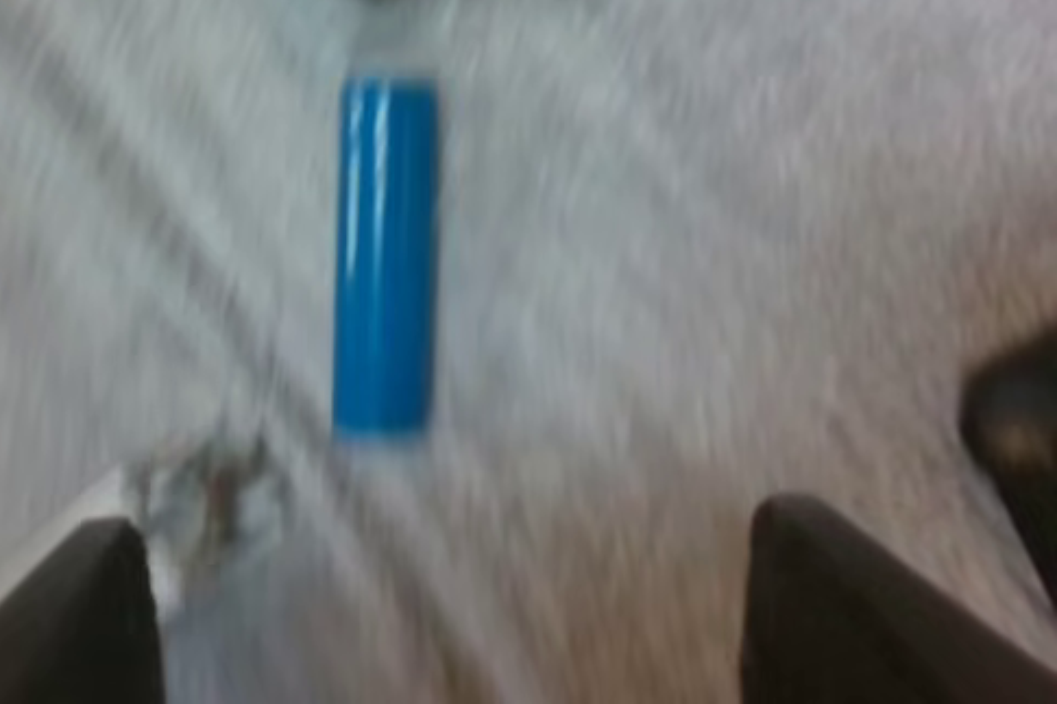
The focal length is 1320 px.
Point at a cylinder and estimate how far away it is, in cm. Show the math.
Pixel: (386, 245)
Edges: (381, 437), (391, 77)
Size in pixels = sqrt((391 - 381)^2 + (437 - 77)^2) = 360 px
Real size: about 6.6 cm
Distance = focal length * real size / size in pixels = 1320 * 6.6 / 360 = 24.2 cm
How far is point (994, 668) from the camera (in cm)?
7.5
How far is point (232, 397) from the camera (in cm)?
26.9
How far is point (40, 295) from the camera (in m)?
0.29
